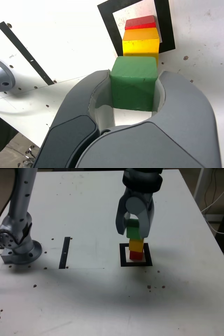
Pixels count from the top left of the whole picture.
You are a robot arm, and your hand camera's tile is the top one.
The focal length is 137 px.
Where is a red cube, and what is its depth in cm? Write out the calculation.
Location: (140, 22)
Opposite edges: (125, 23), (155, 21)
Apparent span = √((155 − 125)² + (23 − 21)²) = 30 px
Actual span ≈ 4.2 cm
Distance from the camera = focal length × actual span ÷ apparent span = 137 × 4.2 ÷ 30 = 19.2 cm
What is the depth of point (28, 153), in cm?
242.6
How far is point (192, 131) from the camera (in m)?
0.058
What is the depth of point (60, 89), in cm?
33.2
